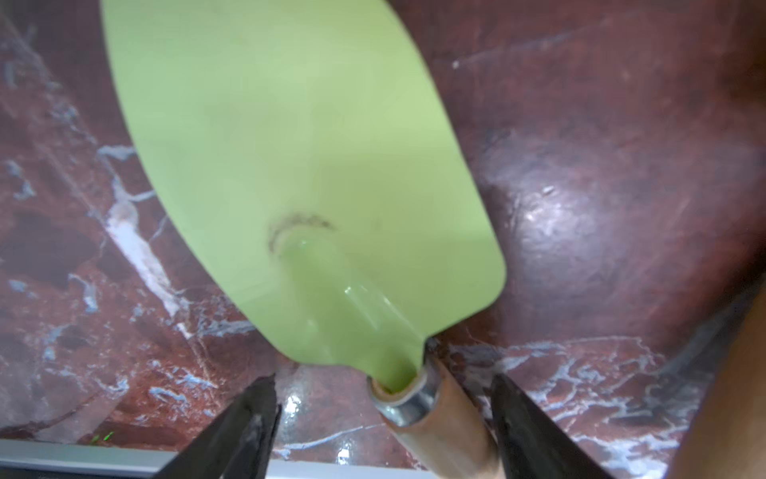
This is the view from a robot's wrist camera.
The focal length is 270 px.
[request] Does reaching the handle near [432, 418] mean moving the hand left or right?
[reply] right
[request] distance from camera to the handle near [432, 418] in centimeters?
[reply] 7.9
